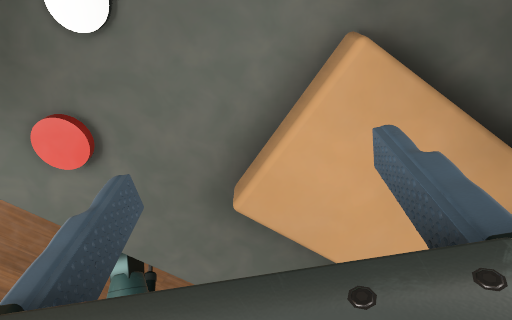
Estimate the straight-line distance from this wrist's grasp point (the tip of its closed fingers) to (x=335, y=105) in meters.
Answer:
0.182

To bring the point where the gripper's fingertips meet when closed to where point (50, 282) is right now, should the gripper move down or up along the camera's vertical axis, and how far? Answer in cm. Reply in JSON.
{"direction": "down", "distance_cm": 3.1}

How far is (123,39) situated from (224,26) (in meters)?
0.102

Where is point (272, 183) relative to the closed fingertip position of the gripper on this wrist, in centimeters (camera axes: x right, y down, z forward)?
(2.0, 2.0, 19.5)

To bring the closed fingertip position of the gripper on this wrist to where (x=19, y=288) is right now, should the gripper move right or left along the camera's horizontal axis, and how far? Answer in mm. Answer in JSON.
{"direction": "left", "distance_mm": 67}

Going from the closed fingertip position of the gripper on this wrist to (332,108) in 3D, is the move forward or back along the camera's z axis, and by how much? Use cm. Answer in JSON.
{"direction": "forward", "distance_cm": 15.7}

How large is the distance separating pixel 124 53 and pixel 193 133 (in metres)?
0.108

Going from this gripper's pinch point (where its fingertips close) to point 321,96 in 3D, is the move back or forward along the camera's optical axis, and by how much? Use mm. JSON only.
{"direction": "forward", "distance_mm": 152}

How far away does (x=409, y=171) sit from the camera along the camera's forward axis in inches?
4.27

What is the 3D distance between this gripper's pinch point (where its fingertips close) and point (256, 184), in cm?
19.7

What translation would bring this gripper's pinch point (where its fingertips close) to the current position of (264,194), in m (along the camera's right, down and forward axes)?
(0.011, 0.033, 0.201)

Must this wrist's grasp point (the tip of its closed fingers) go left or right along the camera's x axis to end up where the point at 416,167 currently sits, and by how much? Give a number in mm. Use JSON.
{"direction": "right", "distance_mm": 56}

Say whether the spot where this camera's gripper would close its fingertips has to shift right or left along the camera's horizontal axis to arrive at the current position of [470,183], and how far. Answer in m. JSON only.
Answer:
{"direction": "right", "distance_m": 0.065}

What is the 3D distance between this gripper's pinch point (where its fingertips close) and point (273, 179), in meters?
0.194

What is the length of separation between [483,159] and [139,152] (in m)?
0.371

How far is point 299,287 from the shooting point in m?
0.060

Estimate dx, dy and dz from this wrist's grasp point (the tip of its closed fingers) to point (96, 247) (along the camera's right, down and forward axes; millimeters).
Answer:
(-55, 27, -34)

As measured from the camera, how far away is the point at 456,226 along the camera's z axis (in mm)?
83

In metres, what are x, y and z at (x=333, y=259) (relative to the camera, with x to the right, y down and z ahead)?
(0.094, 0.120, 0.398)

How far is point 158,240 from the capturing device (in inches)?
17.64
